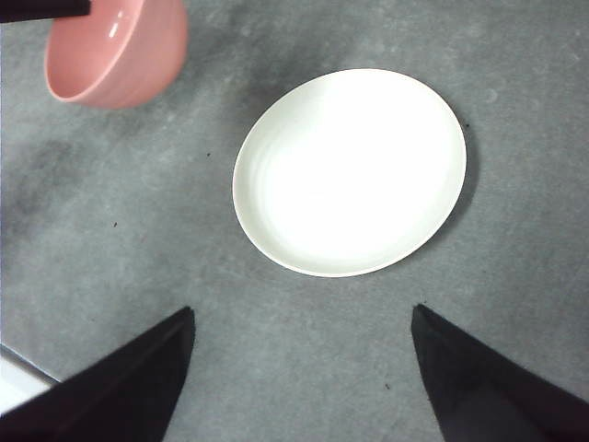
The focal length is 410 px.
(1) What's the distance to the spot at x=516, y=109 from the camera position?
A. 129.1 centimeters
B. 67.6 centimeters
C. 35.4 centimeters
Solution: C. 35.4 centimeters
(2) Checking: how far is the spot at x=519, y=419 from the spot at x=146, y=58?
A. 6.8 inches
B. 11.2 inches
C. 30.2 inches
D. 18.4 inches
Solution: B. 11.2 inches
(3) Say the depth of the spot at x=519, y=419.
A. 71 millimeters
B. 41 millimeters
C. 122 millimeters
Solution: A. 71 millimeters
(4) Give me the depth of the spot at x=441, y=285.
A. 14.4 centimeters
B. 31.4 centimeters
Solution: B. 31.4 centimeters
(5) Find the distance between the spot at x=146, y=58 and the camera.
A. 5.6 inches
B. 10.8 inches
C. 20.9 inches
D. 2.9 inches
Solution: B. 10.8 inches
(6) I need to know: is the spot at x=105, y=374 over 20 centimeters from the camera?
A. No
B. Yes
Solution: A. No
